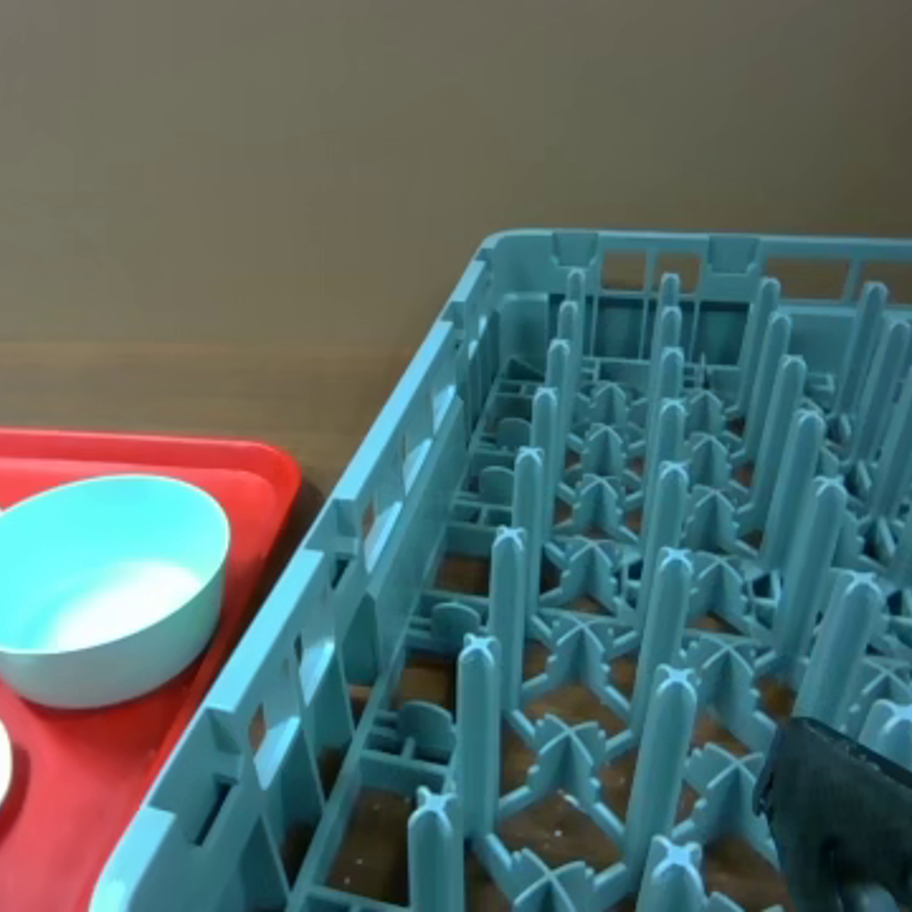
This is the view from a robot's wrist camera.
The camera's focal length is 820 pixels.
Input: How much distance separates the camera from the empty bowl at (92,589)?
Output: 15.5 inches
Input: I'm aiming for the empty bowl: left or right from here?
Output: left
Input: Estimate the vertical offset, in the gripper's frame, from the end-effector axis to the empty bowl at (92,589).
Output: down by 6.0 inches
